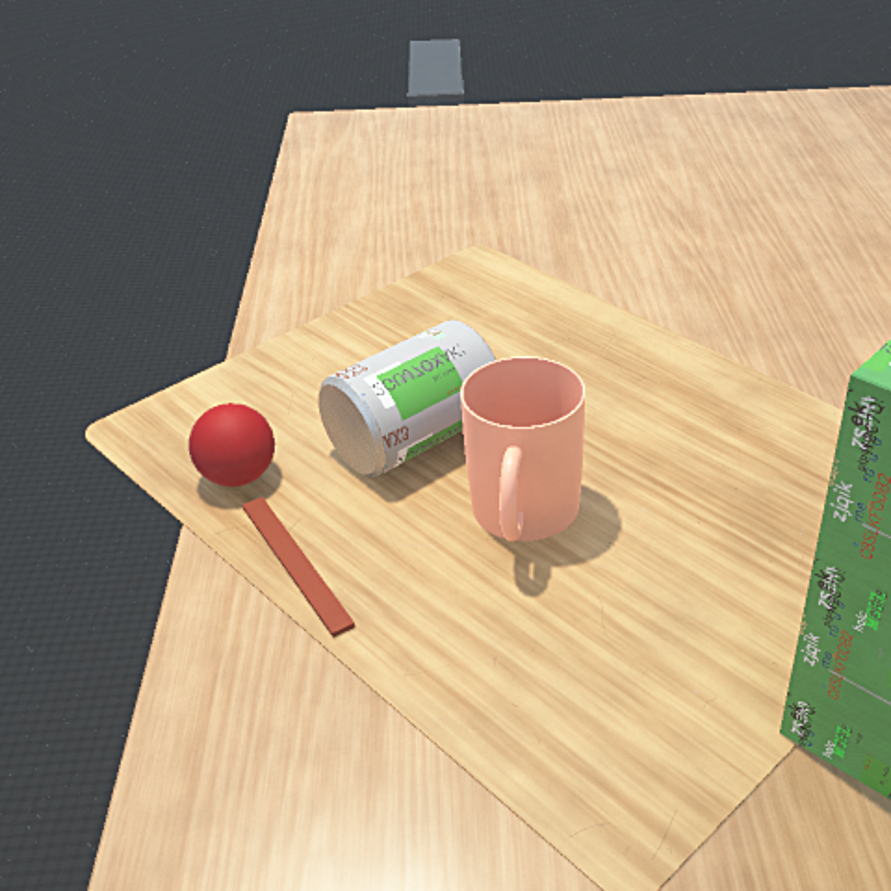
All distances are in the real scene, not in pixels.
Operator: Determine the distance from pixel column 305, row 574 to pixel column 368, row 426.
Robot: 103 mm.
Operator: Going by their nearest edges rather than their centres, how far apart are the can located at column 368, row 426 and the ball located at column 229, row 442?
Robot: 34 mm.
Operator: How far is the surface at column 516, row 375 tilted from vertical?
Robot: 0°.
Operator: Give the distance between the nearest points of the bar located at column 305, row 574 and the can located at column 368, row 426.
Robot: 61 mm.
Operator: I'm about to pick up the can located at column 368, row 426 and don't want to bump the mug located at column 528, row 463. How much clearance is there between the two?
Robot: 32 mm.
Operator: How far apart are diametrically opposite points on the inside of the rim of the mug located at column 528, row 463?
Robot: 73 mm.
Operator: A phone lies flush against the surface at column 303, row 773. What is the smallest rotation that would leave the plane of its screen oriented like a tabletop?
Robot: 0°.
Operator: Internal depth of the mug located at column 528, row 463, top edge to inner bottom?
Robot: 89 mm.
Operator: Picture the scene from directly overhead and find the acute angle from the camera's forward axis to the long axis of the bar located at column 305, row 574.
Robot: 27°.
